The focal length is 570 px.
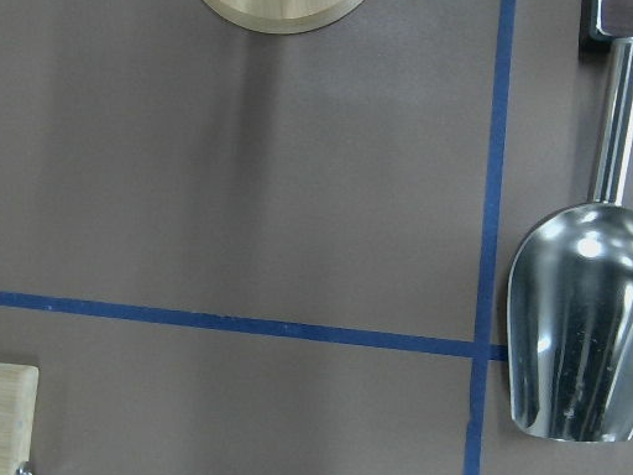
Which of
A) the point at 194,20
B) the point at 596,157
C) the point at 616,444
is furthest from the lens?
the point at 194,20

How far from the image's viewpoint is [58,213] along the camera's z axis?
1.289 feet

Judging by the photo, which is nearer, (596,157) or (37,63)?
(596,157)

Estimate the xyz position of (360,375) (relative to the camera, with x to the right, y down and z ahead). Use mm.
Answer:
(28, 90, 372)

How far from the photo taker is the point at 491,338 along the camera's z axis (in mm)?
370

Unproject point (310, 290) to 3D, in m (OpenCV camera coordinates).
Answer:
(-0.004, 0.035, 0.379)

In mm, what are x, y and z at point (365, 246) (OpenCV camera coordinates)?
(32, 6, 380)

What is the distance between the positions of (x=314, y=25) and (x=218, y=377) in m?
0.247

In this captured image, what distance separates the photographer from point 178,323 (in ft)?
1.250

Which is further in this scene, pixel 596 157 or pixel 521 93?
pixel 521 93

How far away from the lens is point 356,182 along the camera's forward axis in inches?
15.12

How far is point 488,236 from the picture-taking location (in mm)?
376

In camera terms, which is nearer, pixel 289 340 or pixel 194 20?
pixel 289 340

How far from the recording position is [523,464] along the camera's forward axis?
362mm

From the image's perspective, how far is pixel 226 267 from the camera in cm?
38.3

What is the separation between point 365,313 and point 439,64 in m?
0.174

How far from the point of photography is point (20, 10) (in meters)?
0.409

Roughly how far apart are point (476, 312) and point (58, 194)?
0.966 ft

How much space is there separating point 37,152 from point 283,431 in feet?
0.842

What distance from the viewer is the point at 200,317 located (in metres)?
0.381

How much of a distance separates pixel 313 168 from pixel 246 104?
6.5 cm

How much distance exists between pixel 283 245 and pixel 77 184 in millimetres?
151

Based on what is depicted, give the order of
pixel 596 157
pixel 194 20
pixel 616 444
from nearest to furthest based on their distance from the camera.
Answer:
pixel 596 157 < pixel 616 444 < pixel 194 20
